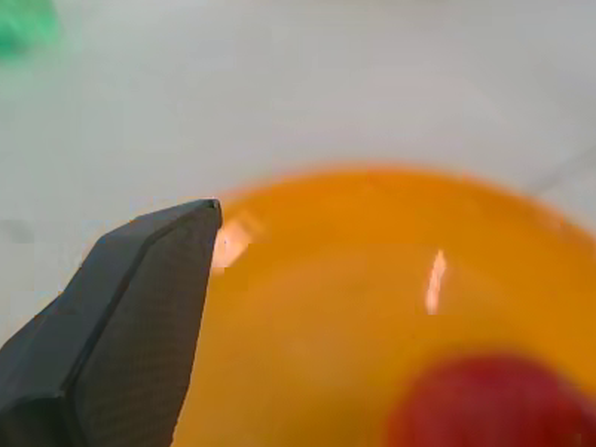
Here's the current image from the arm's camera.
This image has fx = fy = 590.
How much more remote from the camera is the spot at [23, 260] than the spot at [83, 287]?
[A] 2.9 inches [B] 9.1 inches [C] 6.2 inches [D] 4.3 inches
-> C
Between the spot at [75, 401] and the spot at [213, 219], what's closest to the camera?
[A] the spot at [213, 219] [B] the spot at [75, 401]
-> B
Please estimate how far the spot at [23, 260] lies from the spot at [213, 219].
[A] 6.1 inches [B] 9.9 inches
-> A
Camera distance of the spot at [23, 238]?
[A] 9.4 inches [B] 1.4 inches [C] 5.0 inches [D] 2.7 inches
-> A
Tell me the distance between the spot at [75, 401] and the spot at [43, 325]. Use inches.
-> 0.4 inches
For this image, determine the depth of the spot at [43, 325].
[A] 1.1 inches [B] 0.7 inches [C] 1.7 inches [D] 2.7 inches
-> D
I want to know how far the spot at [174, 380] is from the camera.
[A] 29.9 inches [B] 3.3 inches [C] 6.9 inches [D] 14.4 inches
-> B
